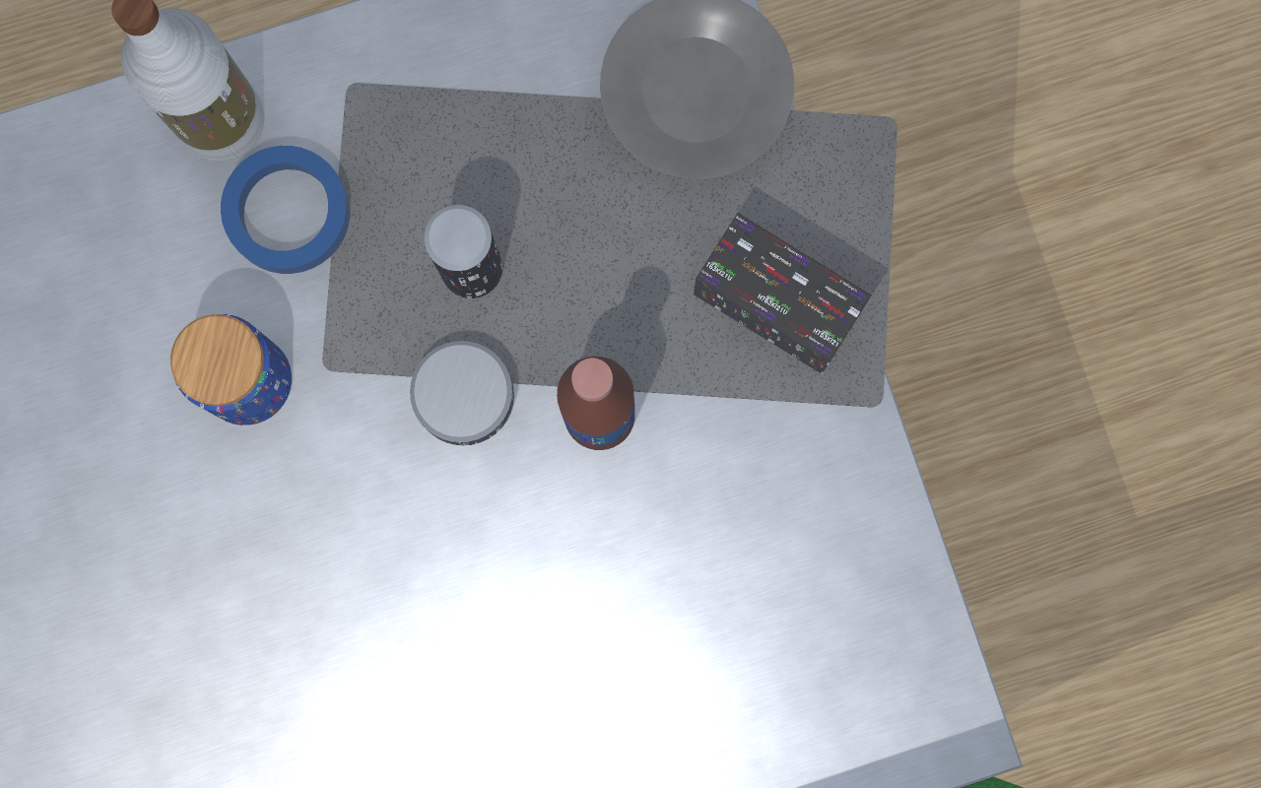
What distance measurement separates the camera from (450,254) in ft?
5.22

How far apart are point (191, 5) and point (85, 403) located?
1114 millimetres

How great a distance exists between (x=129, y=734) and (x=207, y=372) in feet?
1.06

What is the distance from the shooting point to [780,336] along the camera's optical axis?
1662 mm

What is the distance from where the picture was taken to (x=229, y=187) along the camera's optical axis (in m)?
1.71

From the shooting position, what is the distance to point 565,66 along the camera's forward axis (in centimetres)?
175.1

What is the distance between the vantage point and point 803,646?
1686 mm

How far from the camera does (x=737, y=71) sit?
1743 mm

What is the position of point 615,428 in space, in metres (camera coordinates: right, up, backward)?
(-0.012, -0.027, -1.581)

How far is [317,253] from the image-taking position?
5.595 ft

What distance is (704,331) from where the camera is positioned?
5.638ft

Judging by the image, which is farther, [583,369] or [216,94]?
[216,94]

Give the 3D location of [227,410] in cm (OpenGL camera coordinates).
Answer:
(-32.0, -1.3, -160.7)

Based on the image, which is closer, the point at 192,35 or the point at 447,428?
the point at 192,35

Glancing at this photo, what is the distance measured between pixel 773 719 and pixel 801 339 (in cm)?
31.7

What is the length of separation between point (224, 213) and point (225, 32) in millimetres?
1049

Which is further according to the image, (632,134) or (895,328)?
(895,328)
